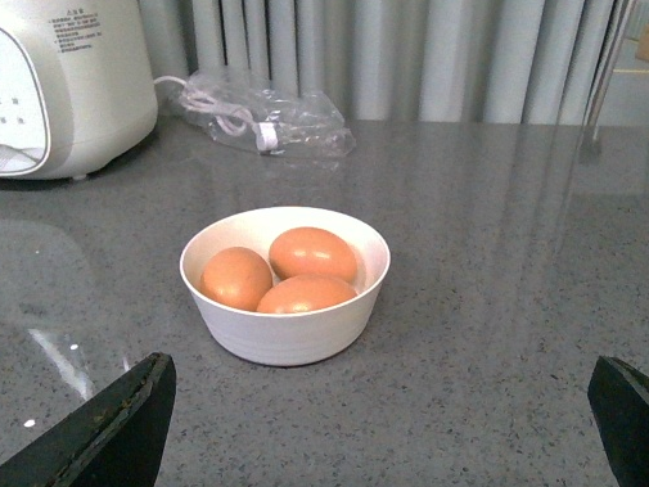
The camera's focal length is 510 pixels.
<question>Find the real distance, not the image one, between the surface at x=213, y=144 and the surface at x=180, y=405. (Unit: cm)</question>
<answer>Approximately 40.8cm</answer>
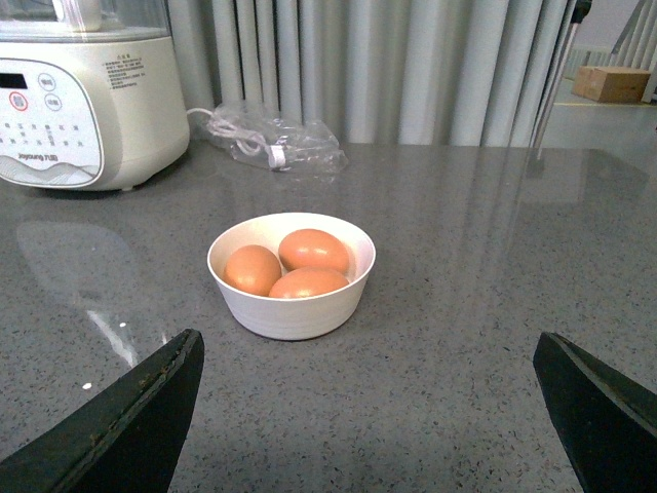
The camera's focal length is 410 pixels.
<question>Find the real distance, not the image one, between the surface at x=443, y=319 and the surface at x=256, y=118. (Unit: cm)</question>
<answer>Approximately 44.3cm</answer>
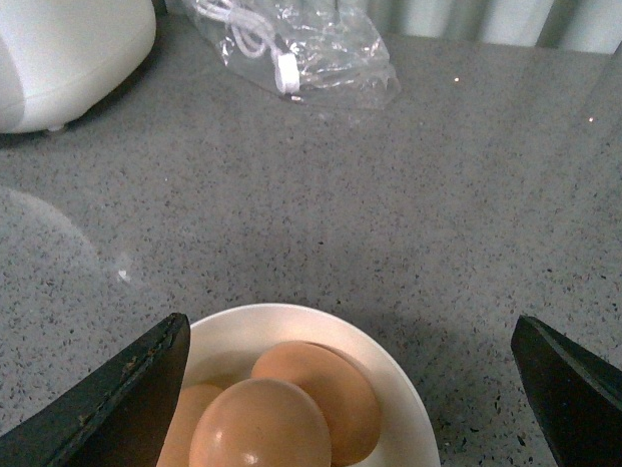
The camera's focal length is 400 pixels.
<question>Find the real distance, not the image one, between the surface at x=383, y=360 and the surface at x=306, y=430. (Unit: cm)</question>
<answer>Approximately 5.4cm</answer>
